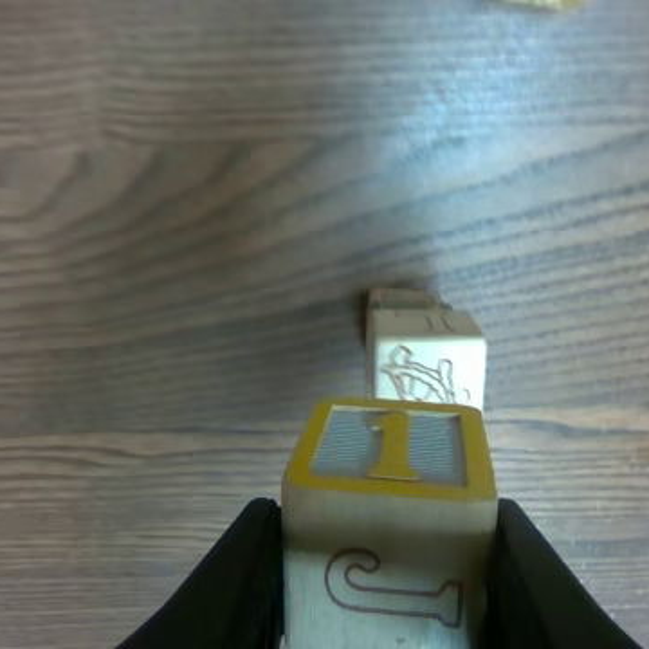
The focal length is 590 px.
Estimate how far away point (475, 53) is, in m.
0.22
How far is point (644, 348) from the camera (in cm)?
25.9
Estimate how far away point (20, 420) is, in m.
0.26
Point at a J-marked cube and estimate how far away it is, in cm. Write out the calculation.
Position in the image: (388, 484)
Opposite edges: (283, 523), (494, 523)
Size in the image = 494 - 283 = 211 px
Physical size ~ 2.9 cm
Depth = focal length * physical size / size in the image = 590 * 2.9 / 211 = 8.1 cm
